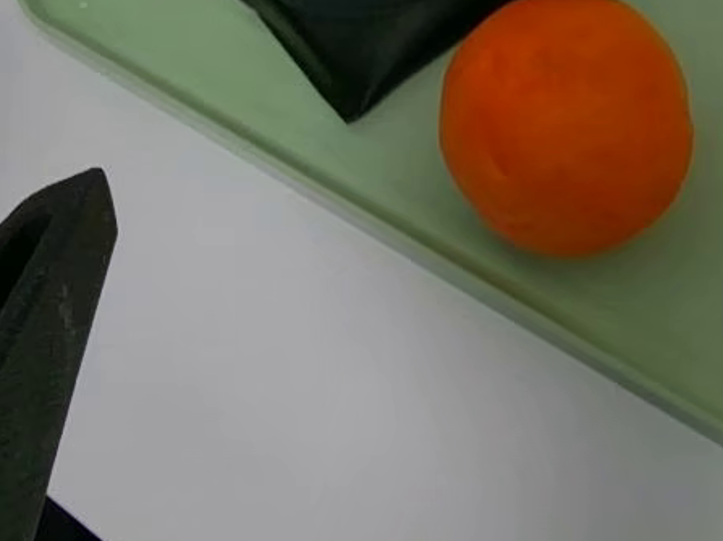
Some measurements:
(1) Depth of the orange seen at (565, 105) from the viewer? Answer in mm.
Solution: 277 mm
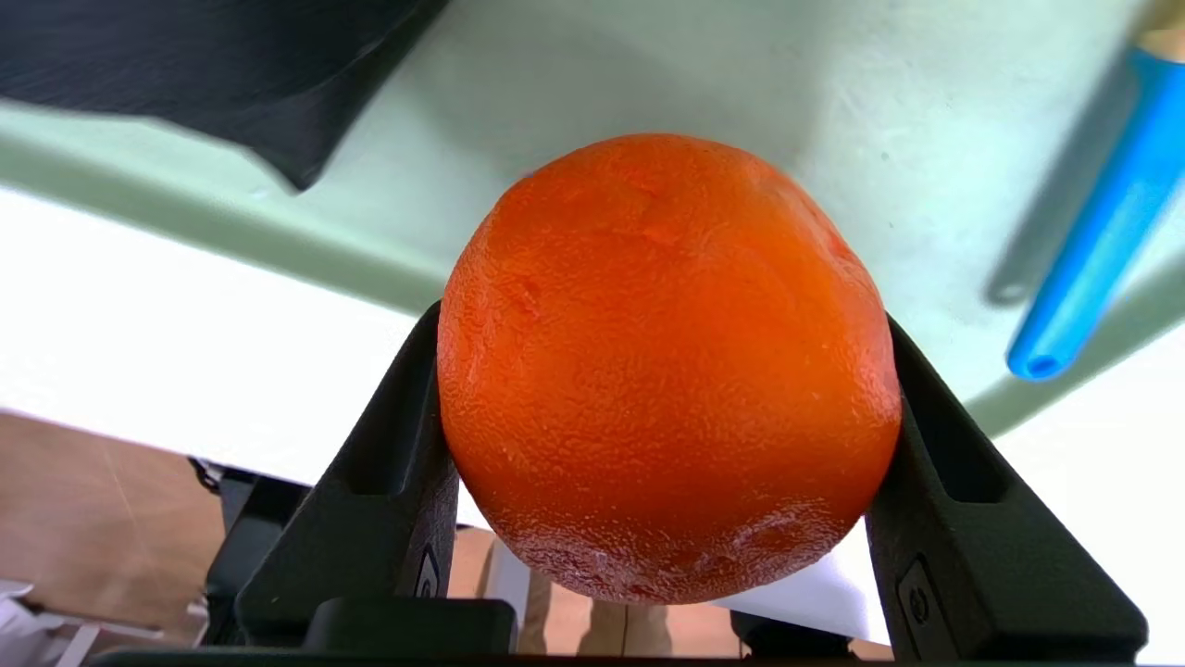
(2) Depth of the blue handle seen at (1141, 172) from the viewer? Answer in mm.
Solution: 117 mm
